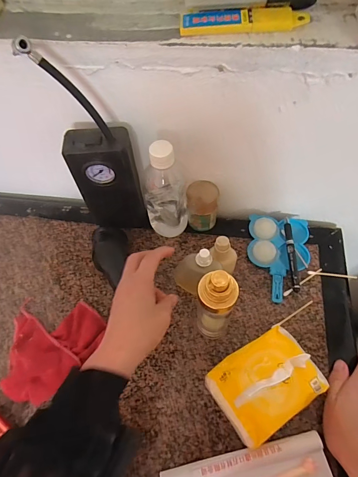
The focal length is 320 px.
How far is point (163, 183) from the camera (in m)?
0.43
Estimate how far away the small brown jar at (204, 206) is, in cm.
51.7
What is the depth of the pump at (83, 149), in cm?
43.6
